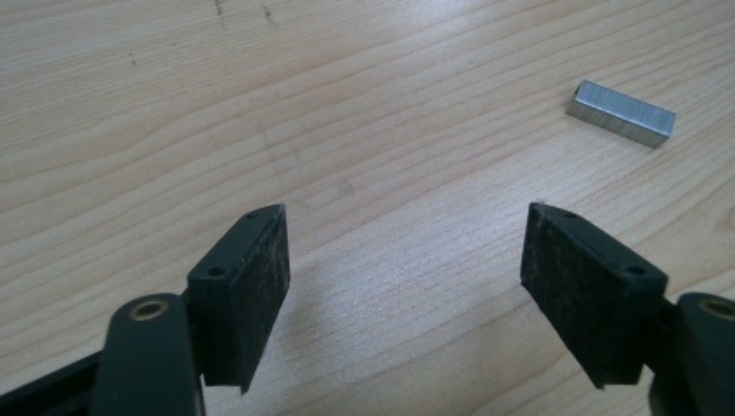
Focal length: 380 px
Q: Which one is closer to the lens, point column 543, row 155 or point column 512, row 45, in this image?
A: point column 543, row 155
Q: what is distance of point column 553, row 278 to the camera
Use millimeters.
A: 86
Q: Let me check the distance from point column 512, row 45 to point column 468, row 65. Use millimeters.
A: 24
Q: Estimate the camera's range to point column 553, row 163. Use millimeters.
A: 141
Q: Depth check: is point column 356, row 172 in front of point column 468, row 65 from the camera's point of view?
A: yep
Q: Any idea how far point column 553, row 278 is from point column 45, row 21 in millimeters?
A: 237
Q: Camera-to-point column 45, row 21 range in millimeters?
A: 175
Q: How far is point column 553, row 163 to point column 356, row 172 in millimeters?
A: 75
